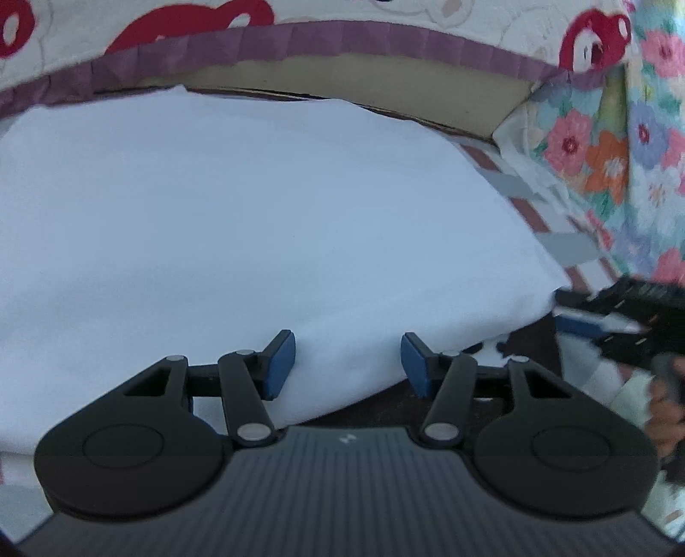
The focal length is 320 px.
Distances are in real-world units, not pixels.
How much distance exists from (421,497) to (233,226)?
19.7 cm

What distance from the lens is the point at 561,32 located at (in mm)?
349

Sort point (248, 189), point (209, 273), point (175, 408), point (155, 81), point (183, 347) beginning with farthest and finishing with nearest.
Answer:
point (155, 81), point (248, 189), point (209, 273), point (183, 347), point (175, 408)

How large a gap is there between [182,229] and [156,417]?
15.8 cm

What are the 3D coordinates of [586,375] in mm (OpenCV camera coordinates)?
(257, 119, 255)

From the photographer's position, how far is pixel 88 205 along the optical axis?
173 mm

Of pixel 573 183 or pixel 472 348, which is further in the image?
pixel 573 183

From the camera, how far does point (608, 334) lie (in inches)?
7.73

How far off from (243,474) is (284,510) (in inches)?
0.46

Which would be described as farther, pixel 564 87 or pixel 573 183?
pixel 573 183

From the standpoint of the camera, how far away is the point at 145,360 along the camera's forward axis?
136mm

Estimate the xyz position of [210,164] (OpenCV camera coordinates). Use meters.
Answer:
(-0.111, -0.082, 0.238)

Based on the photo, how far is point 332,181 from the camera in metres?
0.27

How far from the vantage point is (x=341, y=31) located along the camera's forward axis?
317 millimetres

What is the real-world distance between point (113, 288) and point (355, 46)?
37.4cm

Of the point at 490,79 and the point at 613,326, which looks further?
the point at 490,79

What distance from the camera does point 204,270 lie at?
180 millimetres

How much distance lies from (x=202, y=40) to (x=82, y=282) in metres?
0.29

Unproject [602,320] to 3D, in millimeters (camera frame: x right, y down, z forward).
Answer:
(212, 47, 199)

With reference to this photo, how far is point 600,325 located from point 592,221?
466 millimetres

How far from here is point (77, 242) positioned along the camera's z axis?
0.504ft

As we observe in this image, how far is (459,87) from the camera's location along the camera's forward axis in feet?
1.49

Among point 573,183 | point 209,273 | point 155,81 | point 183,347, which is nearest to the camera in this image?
point 183,347
